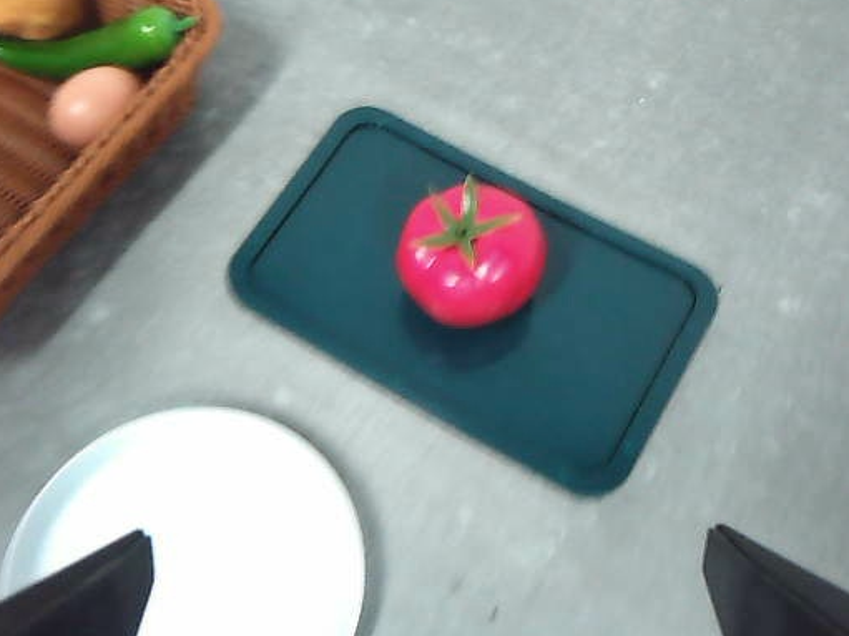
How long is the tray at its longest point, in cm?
Approx. 26.5 cm.
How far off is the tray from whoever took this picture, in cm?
Approx. 42.9 cm.
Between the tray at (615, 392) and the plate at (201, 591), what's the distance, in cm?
Approx. 25.2 cm.
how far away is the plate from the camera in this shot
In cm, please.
Approx. 39.7 cm.
